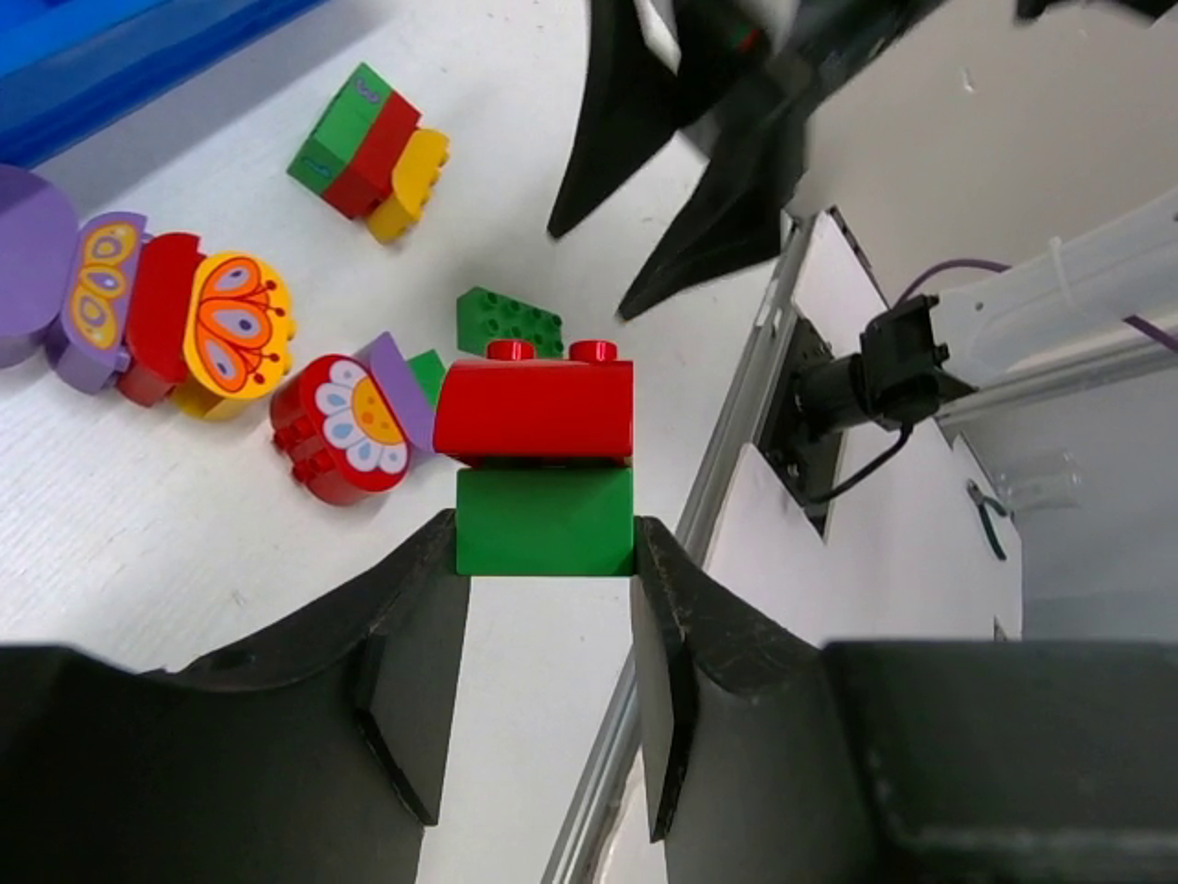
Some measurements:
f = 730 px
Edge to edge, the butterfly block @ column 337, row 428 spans 4.7 centimeters.
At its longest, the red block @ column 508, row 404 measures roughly 3.1 centimeters.
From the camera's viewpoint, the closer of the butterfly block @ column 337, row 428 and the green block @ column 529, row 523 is the green block.
